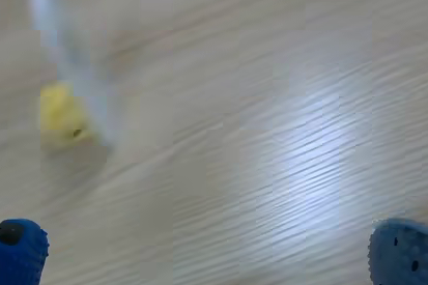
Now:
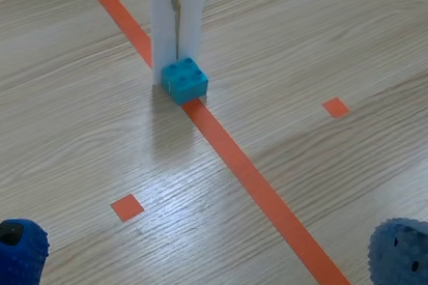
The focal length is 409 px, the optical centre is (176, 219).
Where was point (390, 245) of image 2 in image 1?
on the gripper
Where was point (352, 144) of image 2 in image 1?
out of view
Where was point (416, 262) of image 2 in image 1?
on the gripper
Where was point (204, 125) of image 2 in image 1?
out of view
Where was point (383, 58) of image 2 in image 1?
out of view
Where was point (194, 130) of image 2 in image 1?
out of view
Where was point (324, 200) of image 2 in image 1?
out of view
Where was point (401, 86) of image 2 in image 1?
out of view
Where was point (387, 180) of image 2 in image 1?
out of view
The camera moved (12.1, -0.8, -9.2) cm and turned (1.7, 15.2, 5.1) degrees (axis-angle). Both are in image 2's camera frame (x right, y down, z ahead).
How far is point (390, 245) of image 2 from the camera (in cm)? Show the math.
Match in image 1: it moves with the camera, so can't triangulate
Estimated depth ≈ 9.7 cm
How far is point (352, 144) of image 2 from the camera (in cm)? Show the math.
Match in image 1: out of view, so can't triangulate
Estimated depth ≈ 34.8 cm
